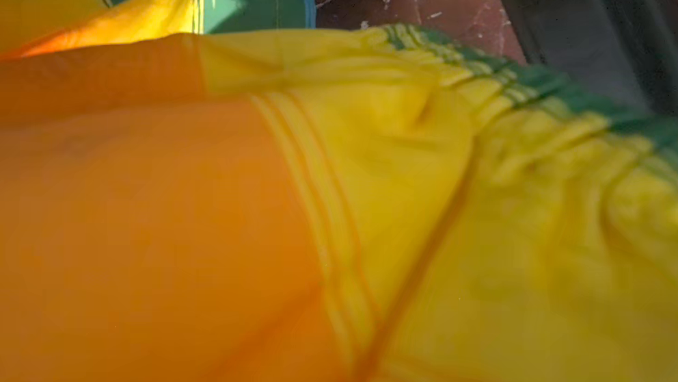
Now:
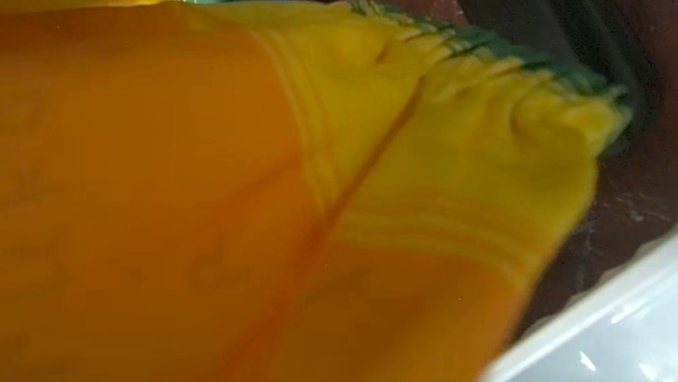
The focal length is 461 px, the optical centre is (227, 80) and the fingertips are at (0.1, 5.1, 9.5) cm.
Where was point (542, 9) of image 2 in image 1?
[609, 36]
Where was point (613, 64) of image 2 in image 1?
out of view
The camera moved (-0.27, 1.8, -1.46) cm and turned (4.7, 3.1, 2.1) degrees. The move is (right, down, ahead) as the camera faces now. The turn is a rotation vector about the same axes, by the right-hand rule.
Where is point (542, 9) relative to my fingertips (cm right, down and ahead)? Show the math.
Match in image 1: (609, 36)
Lens distortion: small
With the camera's turn undone = (609, 36) rotated by (-4.7, -3.1, -2.1) degrees = (566, 62)
Disparity in y = 62 - 9 = 53 px
Pixels from centre = 62 - 80 = -18 px
Depth = (focal length * move down - pixels from centre * move ahead) / disparity = (461 * 1.8 - (-18) * (-1.46)) / 53 = (829.8 - 26.28) / 53 = 803.52 / 53 = 15.2 cm
Right of the camera = (x - centre x) * depth / focal length = (542 - 227) * 15.2 / 461 = 10.4 cm
Down from the camera = (y - centre y) * depth / focal length = (9 - 80) * 15.2 / 461 = -2.3 cm
Offset = (right, down, depth) - fingertips = (10.4, -2.3, 15.2) - (0.1, 5.1, 9.5) = (10.3, -7.4, 5.7) cm
Between the fingers? no
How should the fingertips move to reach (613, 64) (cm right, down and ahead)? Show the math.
Match in image 1: out of view, so can't triangulate
Estimated depth ~ 14.6 cm
Right of the camera = (x - centre x) * depth / focal length = (613 - 227) * 14.6 / 461 = 12.2 cm
Down from the camera = (y - centre y) * depth / focal length = (64 - 80) * 14.6 / 461 = -0.5 cm
Offset = (right, down, depth) - fingertips = (12.2, -0.5, 14.6) - (0.1, 5.1, 9.5) = (12.1, -5.6, 5.1) cm
Between the fingers? no
